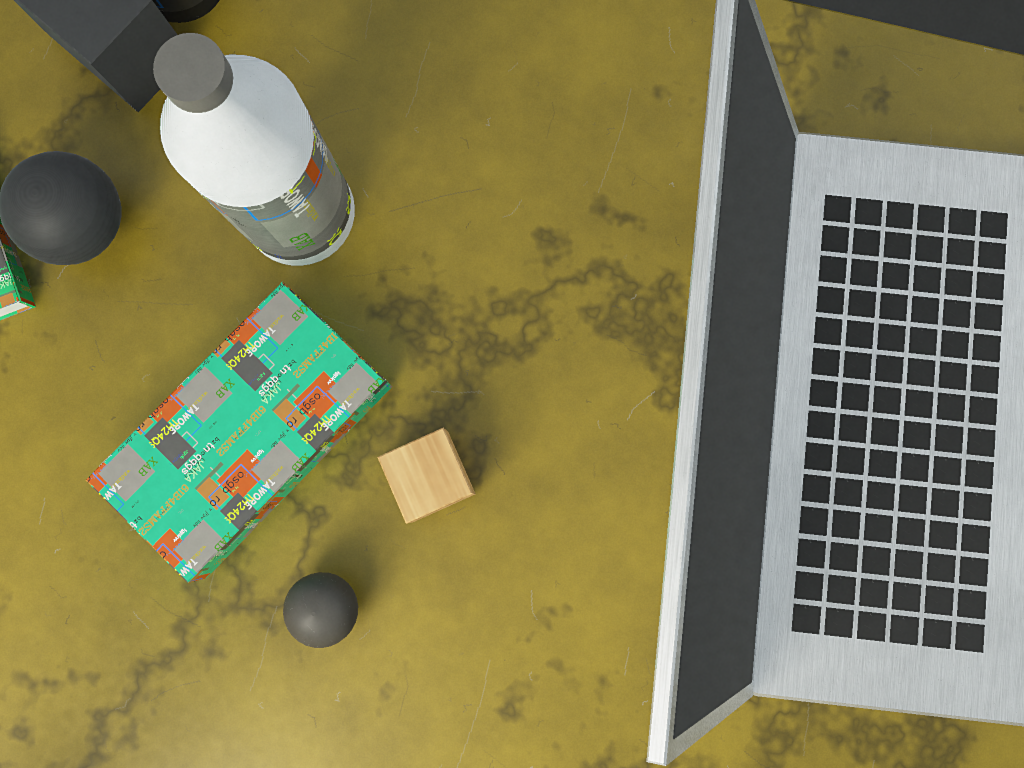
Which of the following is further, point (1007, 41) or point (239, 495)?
point (1007, 41)

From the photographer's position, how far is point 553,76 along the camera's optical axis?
65.2cm

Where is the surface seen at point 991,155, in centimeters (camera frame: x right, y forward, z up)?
(29.4, 63.1, 14.0)

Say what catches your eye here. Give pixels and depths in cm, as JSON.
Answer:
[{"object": "box", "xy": [238, 434], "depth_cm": 59.1}, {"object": "bottle", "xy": [252, 150], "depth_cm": 47.3}]

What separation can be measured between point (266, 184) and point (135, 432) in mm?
188

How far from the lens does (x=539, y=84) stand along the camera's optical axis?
651mm

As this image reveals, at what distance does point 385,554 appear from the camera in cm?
61.8

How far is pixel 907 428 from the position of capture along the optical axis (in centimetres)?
61.1

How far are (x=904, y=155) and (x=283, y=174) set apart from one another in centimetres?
37.9

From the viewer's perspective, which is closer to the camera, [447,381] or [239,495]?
[239,495]

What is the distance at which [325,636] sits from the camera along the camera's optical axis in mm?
577

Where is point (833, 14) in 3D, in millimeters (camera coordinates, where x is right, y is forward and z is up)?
(205, 655, 235)

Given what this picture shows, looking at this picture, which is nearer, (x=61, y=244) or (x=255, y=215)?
(x=255, y=215)

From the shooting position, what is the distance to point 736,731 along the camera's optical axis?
23.81 inches

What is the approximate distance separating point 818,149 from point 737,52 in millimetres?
202

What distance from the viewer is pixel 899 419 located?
61.3 centimetres

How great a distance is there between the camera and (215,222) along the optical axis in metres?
0.643

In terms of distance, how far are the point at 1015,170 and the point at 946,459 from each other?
0.603ft
